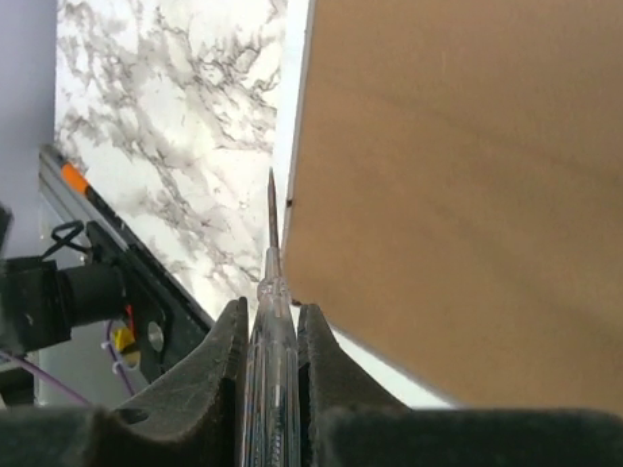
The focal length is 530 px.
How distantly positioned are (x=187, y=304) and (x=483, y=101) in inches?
13.81

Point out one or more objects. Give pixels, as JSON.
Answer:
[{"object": "clear screwdriver", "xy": [269, 429]}]

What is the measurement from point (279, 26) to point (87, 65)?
1.079 ft

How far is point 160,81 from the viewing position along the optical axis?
0.458 meters

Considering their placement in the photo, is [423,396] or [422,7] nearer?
[422,7]

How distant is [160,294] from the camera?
51.9cm

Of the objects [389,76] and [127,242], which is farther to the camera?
[127,242]

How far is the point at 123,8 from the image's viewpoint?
1.612ft

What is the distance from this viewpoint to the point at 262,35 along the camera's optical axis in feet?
1.147

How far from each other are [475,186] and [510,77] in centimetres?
4.6

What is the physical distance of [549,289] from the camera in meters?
0.212

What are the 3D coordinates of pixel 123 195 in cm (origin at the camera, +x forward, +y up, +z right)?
(54.9, 4.0, -19.6)

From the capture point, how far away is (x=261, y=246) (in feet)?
1.259

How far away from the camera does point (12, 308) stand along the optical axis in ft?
1.523

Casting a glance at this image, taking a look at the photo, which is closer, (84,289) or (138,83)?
(138,83)

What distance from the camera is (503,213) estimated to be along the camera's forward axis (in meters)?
0.222

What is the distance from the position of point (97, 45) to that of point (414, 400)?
1.571 feet

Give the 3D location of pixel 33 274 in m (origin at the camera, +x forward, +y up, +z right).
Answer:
(0.482, -0.038, -0.257)
